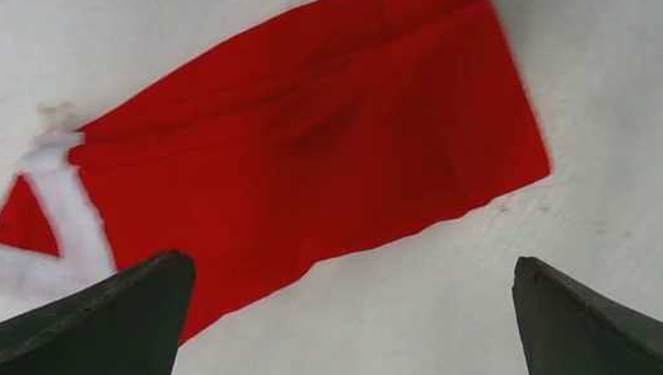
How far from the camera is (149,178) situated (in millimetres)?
231

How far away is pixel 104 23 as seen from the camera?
22.4 cm

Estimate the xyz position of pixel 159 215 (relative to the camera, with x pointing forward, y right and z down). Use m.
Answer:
(0.234, -0.071, 0.012)

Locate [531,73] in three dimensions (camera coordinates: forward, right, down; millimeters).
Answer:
(208, 77, -44)

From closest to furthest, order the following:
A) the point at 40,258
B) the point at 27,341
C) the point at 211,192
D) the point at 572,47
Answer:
the point at 27,341, the point at 572,47, the point at 211,192, the point at 40,258

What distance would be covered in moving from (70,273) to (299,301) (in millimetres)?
105

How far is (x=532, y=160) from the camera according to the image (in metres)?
0.210

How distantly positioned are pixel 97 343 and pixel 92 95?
15.9 centimetres

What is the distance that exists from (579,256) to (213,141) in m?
0.161

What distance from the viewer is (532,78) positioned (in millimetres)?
209

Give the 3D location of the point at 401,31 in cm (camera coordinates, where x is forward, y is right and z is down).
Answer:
(20.3, 2.6, -5.7)

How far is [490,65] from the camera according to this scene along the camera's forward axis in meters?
0.202

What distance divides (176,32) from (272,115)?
0.165ft

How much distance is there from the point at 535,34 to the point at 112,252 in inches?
7.68

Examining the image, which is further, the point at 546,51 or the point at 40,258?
the point at 40,258

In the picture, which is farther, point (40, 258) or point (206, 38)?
point (40, 258)

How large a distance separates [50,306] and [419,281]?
0.168 meters

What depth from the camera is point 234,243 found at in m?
0.232

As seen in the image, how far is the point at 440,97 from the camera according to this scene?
8.15 inches

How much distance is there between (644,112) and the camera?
0.207 m

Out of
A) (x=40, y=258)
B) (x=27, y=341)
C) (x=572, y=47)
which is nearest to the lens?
(x=27, y=341)

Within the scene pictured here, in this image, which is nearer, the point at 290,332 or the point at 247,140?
the point at 247,140

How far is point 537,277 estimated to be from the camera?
0.123 metres
